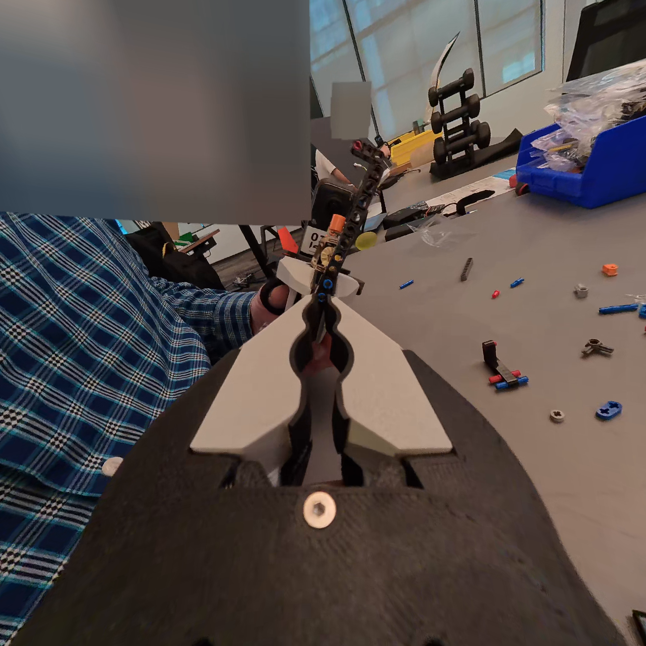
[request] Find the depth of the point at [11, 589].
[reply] Somewhere near 4.4 in.
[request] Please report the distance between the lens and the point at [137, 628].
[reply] The point at [137, 628] sits about 1.5 in away.
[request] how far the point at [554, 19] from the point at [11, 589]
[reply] About 233.7 in apart.
